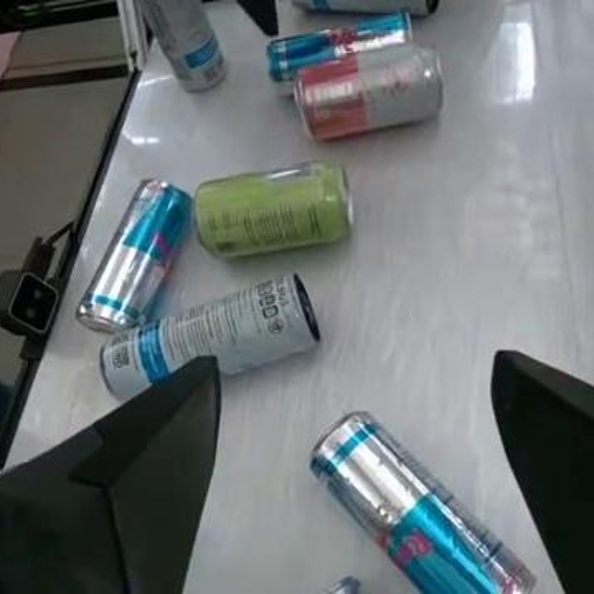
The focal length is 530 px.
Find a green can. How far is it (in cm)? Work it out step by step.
Pixel: (281, 208)
Opposite edges: (196, 222), (348, 197)
Size in pixels = √((348 - 196)² + (222 - 197)²) = 154 px
Actual size ≈ 12.0 cm
Distance from the camera = focal length · actual size / size in pixels = 530 · 12.0 / 154 = 41.3 cm
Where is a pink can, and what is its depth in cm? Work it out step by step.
Pixel: (365, 91)
Opposite edges: (299, 106), (439, 75)
Size in pixels = √((439 - 299)² + (106 - 75)²) = 143 px
Actual size ≈ 11.9 cm
Distance from the camera = focal length · actual size / size in pixels = 530 · 11.9 / 143 = 44.1 cm
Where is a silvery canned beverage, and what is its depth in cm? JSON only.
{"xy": [256, 327], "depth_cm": 37.1}
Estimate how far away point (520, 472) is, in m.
0.096
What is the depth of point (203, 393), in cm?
8.9
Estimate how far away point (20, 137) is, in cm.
208.5
